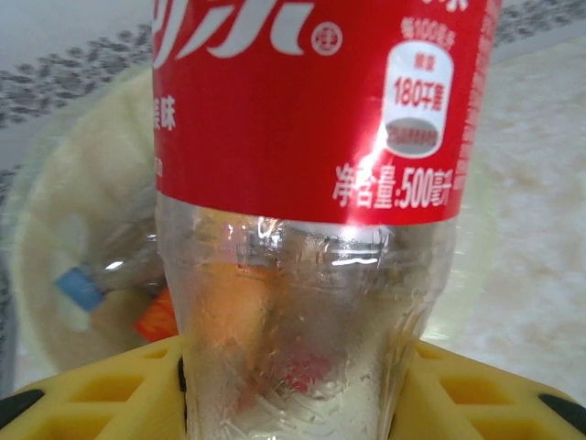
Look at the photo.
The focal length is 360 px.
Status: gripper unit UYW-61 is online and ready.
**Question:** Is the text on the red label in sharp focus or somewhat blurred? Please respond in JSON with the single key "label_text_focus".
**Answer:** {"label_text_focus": "somewhat blurred"}

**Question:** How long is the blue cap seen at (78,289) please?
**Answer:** About 1.2 inches

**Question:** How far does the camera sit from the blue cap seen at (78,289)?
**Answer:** About 9.5 inches

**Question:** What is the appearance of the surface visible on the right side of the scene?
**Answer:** The surface on the right is pale with a mottled, stone-like pattern.

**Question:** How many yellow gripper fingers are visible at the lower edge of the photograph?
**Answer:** Two yellow gripper fingers are visible.

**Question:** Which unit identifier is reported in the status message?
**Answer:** The status message reports the unit identifier UYW-61.

